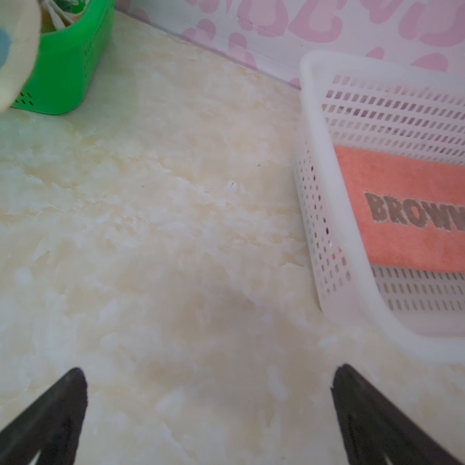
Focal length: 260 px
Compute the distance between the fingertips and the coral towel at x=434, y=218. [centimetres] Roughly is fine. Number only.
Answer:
34
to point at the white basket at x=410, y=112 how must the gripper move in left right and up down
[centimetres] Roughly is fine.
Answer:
24 to the right / 7 up
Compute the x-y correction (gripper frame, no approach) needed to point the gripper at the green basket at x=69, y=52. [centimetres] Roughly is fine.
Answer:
12 to the left / 12 up
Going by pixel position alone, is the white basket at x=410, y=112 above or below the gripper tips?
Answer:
above
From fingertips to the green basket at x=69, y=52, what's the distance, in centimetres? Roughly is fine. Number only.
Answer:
27
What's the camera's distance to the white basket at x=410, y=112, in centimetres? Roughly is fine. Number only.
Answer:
30
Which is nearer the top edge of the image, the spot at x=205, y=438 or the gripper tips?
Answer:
the gripper tips
